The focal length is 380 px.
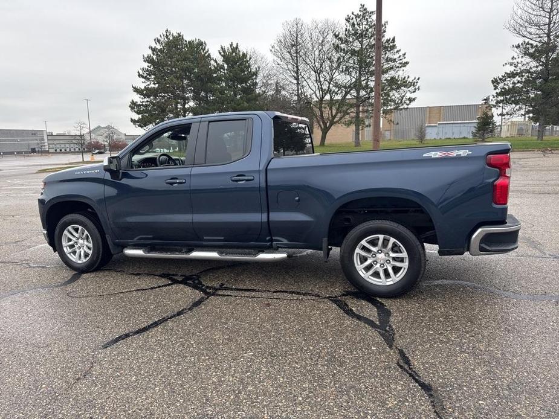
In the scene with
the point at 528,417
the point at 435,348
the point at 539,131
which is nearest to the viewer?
the point at 528,417

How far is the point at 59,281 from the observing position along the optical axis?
4680 mm

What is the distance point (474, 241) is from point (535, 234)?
3.58 m

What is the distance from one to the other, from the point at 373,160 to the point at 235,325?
2.03m

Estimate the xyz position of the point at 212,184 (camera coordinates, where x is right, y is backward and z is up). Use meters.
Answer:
(-0.75, -4.21, 0.28)

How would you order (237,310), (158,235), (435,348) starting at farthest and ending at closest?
1. (158,235)
2. (237,310)
3. (435,348)

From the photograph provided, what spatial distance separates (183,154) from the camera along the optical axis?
456 cm

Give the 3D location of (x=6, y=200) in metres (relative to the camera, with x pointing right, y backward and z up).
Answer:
(-9.08, -12.58, 0.29)

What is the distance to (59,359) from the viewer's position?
2.90 meters

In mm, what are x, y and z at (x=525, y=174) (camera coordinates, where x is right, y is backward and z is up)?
(9883, -15172, 1396)

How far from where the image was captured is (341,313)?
11.7 ft

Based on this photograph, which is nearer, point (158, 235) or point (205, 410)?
point (205, 410)

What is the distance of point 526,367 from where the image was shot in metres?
2.64

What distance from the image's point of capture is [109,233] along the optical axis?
15.6 feet

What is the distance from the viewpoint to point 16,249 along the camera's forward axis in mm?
6246

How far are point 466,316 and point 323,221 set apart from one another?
5.19 feet

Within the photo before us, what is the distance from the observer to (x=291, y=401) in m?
2.37

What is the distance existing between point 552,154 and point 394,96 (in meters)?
16.8

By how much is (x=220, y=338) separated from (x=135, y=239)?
83.6 inches

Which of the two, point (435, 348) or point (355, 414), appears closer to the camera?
point (355, 414)

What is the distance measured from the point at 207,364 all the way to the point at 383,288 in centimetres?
192

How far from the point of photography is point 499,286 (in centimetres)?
410
